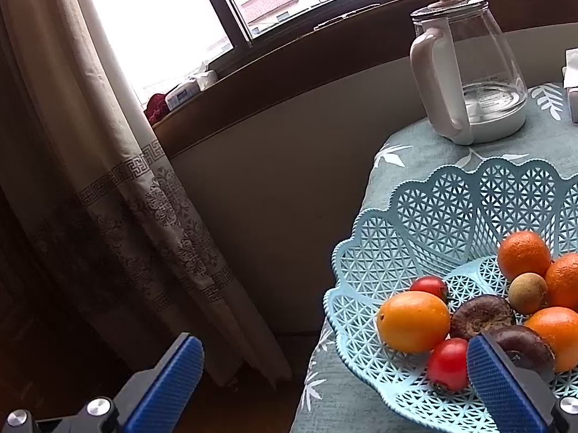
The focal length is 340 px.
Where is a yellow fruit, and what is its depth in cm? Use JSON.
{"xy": [412, 322], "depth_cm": 17.9}
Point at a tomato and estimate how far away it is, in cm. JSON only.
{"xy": [445, 369], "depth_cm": 15.8}
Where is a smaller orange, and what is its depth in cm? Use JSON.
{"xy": [560, 327], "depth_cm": 14.2}
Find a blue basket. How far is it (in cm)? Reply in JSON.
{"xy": [445, 224], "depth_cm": 26.0}
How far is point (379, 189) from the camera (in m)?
0.378
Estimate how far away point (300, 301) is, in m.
1.069
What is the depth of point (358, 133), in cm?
69.0
